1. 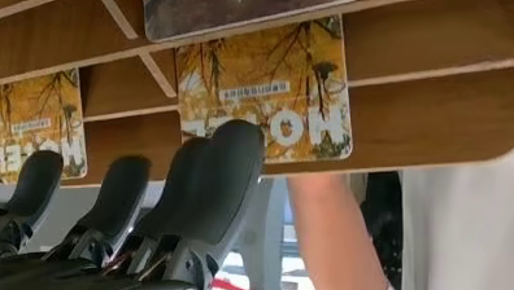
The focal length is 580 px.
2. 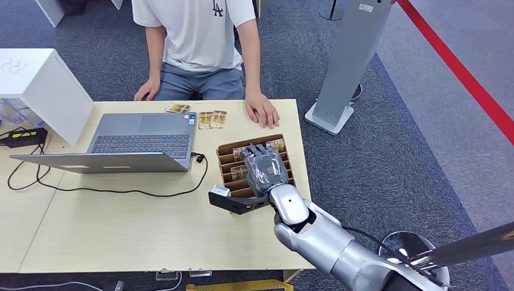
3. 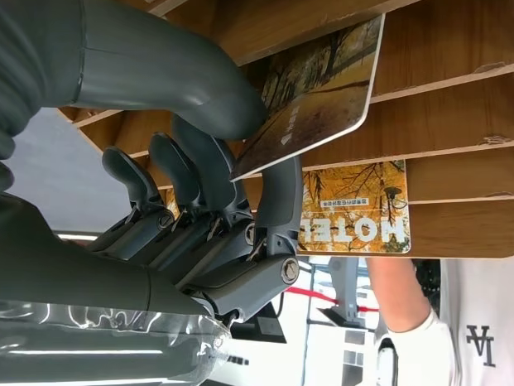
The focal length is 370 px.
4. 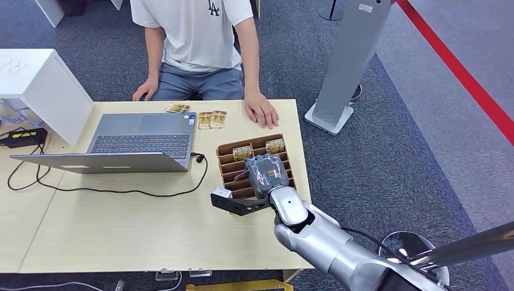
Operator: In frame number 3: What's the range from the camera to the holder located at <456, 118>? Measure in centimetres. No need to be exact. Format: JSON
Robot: {"result_cm": 12}
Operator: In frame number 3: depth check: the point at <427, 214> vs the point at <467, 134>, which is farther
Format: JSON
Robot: {"result": "point at <427, 214>"}
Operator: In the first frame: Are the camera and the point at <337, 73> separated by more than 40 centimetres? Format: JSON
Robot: {"result": false}
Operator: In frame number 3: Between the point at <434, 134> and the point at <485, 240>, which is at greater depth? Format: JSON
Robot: {"result": "point at <485, 240>"}
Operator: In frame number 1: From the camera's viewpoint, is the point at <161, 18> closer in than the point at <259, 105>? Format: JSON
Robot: {"result": true}
